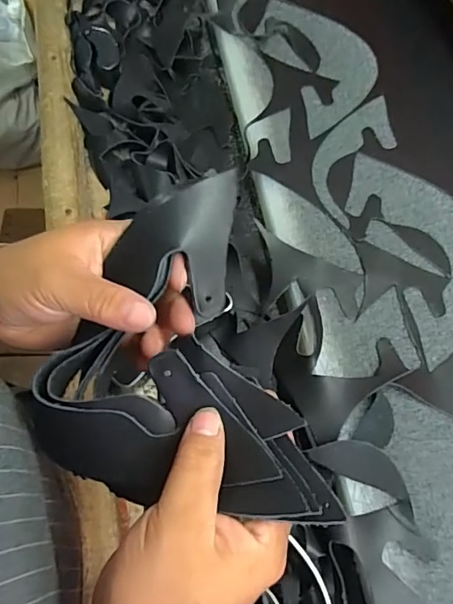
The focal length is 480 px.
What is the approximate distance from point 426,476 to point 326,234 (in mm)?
251

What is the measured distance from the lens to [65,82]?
1.831ft

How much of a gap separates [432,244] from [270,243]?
0.177 metres

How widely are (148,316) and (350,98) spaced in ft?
1.593

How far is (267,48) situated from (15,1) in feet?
4.154

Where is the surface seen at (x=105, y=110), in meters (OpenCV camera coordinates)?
(-0.146, -0.231, 0.576)

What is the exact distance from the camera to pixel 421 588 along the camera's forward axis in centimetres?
37.7

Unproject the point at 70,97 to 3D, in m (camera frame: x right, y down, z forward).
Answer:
(-0.180, -0.237, 0.556)

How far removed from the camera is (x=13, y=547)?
220 millimetres

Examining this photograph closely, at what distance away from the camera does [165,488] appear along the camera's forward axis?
21.9cm

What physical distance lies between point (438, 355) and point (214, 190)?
0.305m

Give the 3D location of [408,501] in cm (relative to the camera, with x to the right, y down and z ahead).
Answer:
(15.0, 16.4, 40.0)

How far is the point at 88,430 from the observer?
0.250 meters

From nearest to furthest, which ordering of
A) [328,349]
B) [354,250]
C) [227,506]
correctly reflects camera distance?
[227,506] < [328,349] < [354,250]

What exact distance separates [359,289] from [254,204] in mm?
174

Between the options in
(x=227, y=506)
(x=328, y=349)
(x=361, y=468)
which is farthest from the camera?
(x=328, y=349)

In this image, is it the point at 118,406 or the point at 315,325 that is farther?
the point at 315,325

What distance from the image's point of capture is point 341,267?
1.638 feet

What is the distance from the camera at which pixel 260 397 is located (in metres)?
0.251

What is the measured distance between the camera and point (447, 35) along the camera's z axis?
619 mm

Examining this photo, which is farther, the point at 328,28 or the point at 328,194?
the point at 328,28

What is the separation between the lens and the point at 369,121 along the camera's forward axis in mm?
591

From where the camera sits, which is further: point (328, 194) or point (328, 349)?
point (328, 194)
